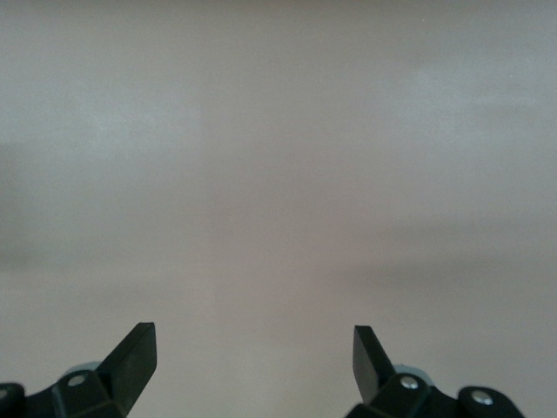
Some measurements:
Can you tell if the surface at (426,25) is more than 9 inches away from the camera?
Yes.
depth of the surface at (98,217)
Measure in inches.
22.5 inches.
Depth reading at the surface at (233,248) (inches)?
22.9 inches.
Looking at this photo, what's the depth of the surface at (443,336) (inches)?
24.0 inches.
What is the distance between the camera and the surface at (100,76) (inches)?
21.2 inches.
What's the camera depth reading for the surface at (21,132) (inches)?
21.6 inches.
Please report the distance between the lens and the surface at (81,246). Measure in inches.
22.7 inches.
How much distance lies between the surface at (81,246) and the surface at (443,336), point to point (inches)?
26.1 inches.
